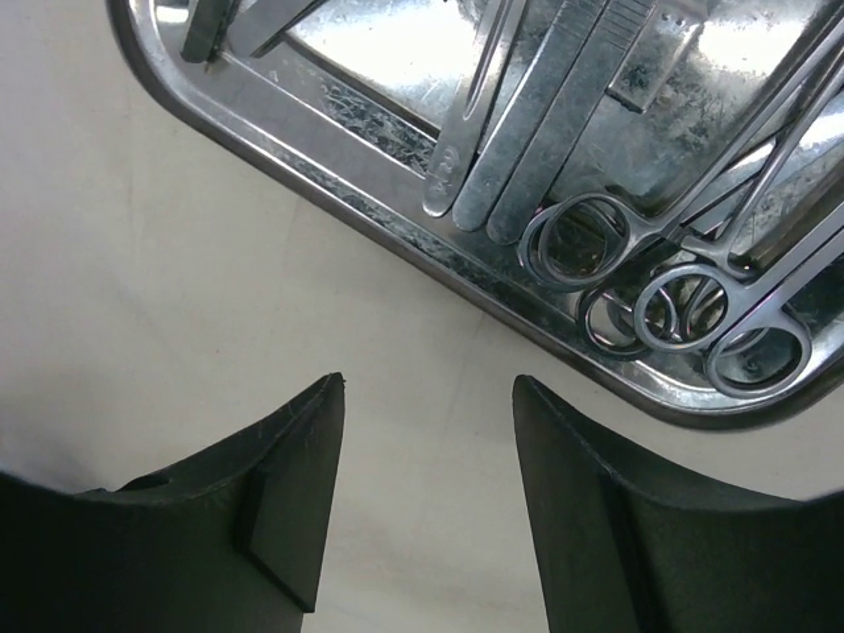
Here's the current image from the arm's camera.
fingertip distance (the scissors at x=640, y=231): 3.0 inches
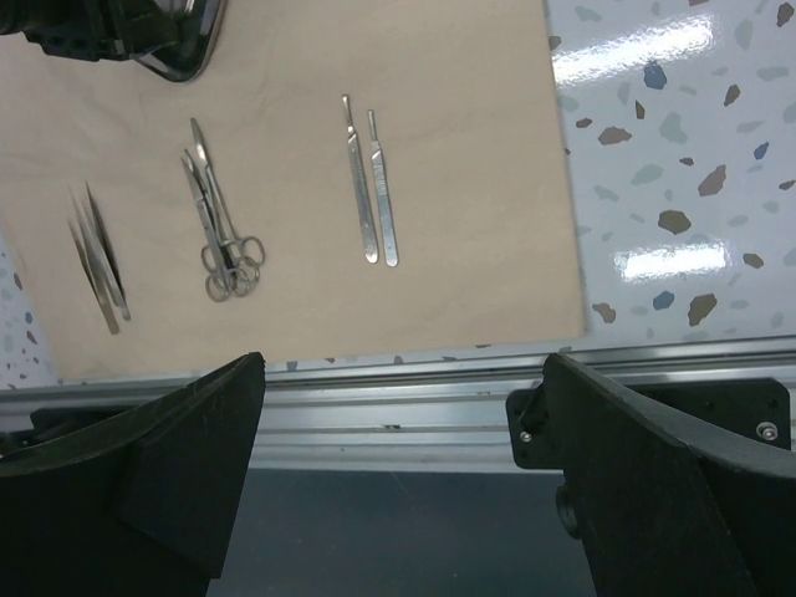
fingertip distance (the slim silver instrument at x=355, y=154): 11.3 inches
